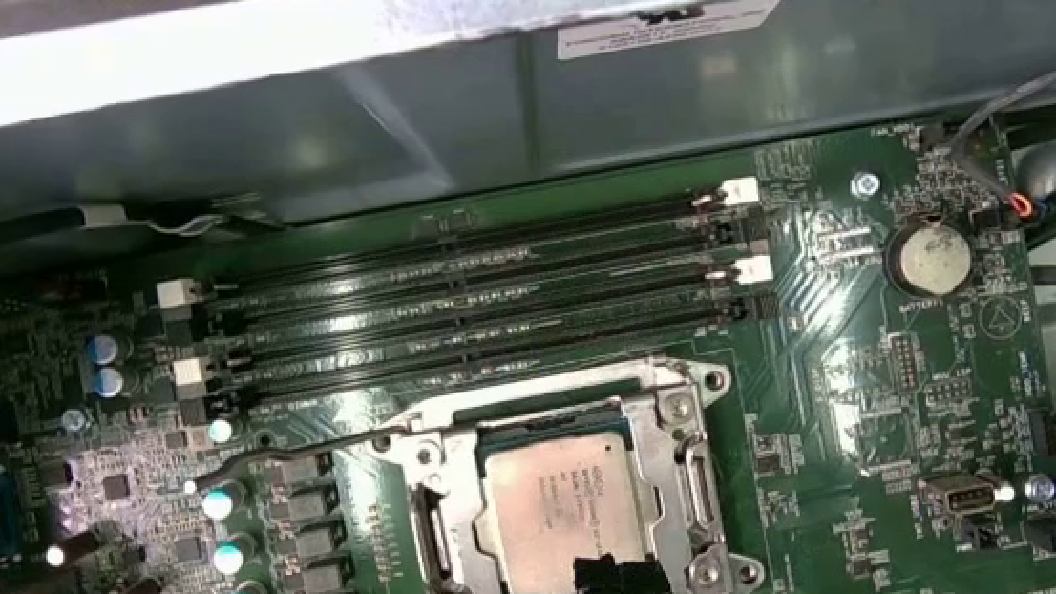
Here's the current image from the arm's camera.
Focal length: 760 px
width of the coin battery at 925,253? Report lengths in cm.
About 2.4 cm
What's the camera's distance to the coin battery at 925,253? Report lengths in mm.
About 211 mm
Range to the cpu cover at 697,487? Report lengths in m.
About 0.208 m
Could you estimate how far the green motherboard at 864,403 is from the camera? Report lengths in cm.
About 21.7 cm
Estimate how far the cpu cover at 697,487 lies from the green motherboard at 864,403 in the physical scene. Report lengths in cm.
About 5.5 cm
